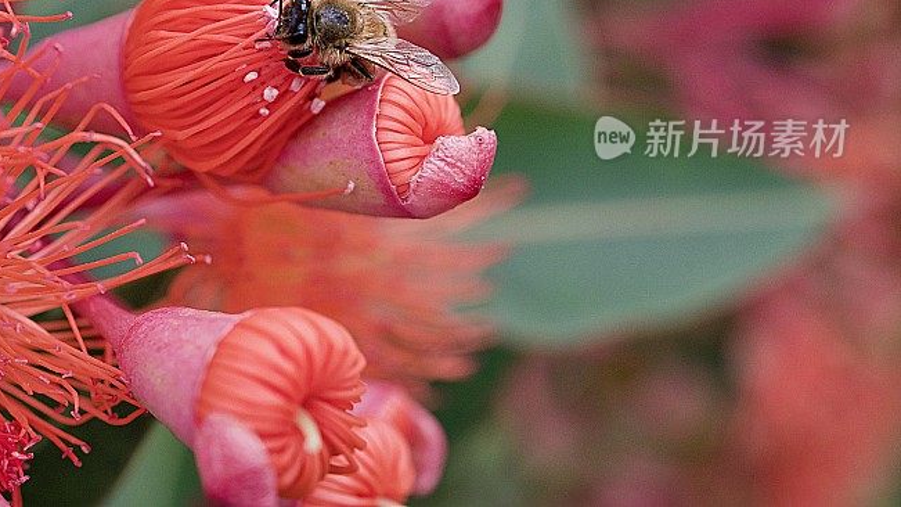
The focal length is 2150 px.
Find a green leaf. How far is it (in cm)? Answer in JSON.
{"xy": [631, 233], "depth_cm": 24.4}
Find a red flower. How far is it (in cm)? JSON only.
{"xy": [345, 274], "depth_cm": 20.2}
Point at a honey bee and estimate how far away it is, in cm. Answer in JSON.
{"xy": [364, 32], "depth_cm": 16.6}
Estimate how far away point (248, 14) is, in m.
0.166
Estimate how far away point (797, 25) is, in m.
0.305
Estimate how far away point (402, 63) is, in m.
0.165
